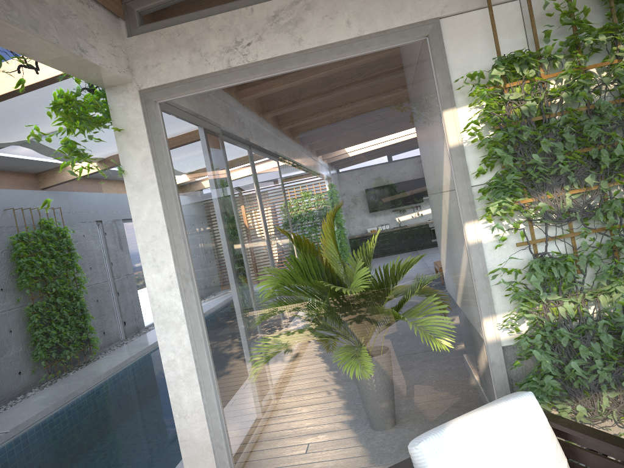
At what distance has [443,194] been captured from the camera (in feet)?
10.3

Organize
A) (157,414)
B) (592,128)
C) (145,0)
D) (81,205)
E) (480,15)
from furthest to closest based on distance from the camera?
(81,205)
(157,414)
(145,0)
(480,15)
(592,128)

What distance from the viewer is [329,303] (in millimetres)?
3256

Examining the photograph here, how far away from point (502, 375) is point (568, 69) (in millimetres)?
1717

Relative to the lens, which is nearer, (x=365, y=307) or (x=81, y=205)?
(x=365, y=307)

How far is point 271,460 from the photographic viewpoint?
336cm

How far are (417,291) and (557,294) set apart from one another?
0.75 meters

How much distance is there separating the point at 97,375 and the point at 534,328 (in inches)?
278

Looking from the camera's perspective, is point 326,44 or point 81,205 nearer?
point 326,44

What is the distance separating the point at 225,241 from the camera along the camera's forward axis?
3.32m

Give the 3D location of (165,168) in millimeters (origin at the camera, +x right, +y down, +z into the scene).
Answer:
(-895, -400, 3300)

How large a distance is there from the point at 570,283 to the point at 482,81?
1.21 meters

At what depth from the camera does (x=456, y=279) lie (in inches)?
124

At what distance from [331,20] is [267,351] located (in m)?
2.00

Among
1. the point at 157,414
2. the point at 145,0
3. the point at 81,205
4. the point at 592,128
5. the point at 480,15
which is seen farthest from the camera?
the point at 81,205

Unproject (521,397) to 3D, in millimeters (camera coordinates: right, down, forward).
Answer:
(901, 702, 2327)

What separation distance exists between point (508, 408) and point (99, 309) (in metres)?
9.36

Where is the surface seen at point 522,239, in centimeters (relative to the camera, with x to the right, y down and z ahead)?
(116, 3, 297)

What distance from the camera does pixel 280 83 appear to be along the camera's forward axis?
127 inches

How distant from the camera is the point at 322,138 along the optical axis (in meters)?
3.21

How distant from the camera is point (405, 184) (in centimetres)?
316

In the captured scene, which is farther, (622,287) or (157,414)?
(157,414)

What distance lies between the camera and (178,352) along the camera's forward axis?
3.34 meters
